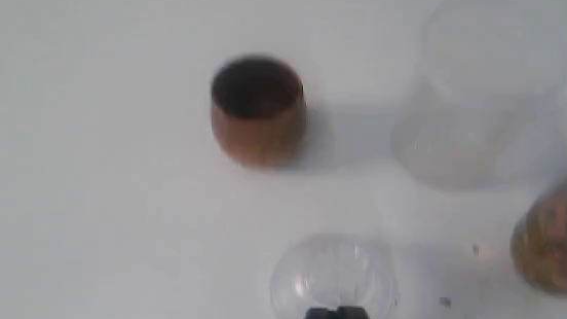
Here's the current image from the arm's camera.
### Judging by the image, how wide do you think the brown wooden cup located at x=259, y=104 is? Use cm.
6.6

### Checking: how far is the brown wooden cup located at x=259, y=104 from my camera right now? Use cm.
38.8

